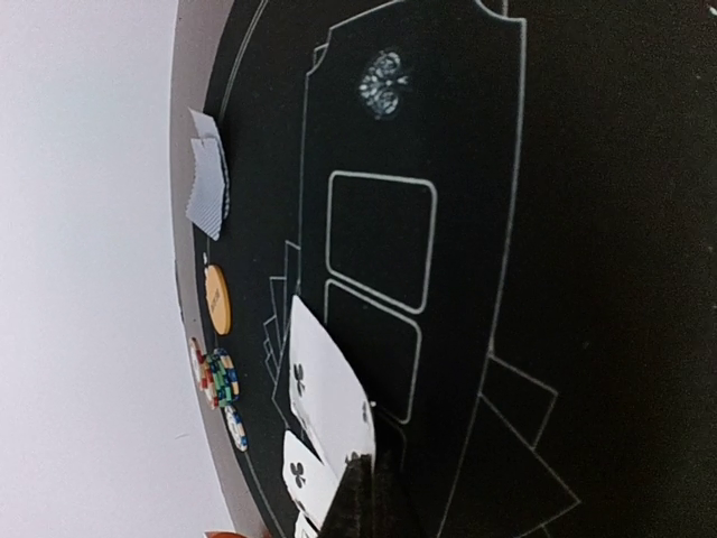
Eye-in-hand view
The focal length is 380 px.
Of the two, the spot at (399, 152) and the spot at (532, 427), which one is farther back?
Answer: The spot at (399, 152).
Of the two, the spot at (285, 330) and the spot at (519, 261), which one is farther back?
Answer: The spot at (285, 330).
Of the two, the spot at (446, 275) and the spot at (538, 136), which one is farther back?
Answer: The spot at (446, 275).
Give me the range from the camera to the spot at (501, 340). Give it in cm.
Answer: 7.5 cm.
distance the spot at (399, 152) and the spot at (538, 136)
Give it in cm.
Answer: 3.8 cm.
